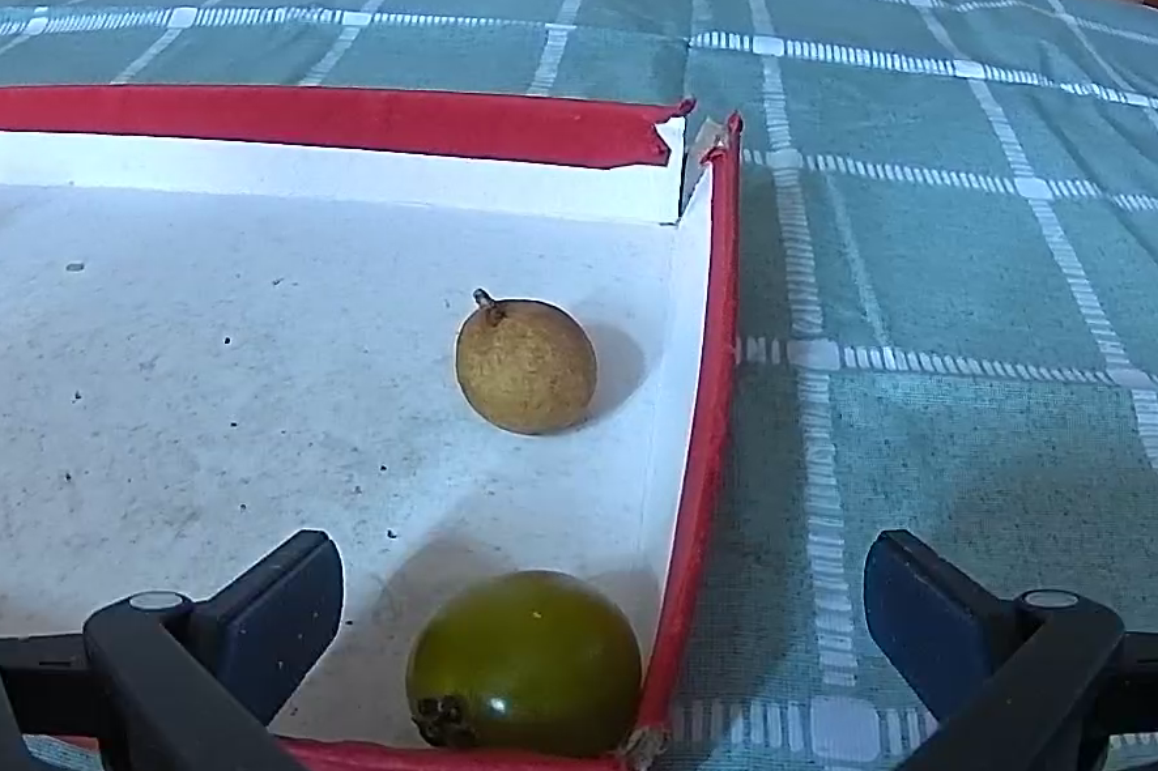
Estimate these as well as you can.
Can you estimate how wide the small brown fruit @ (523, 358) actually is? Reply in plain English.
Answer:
In reality, the small brown fruit @ (523, 358) is 2.9 cm wide.
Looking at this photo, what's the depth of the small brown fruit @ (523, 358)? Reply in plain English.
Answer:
From the lens, the small brown fruit @ (523, 358) is about 19.3 cm away.
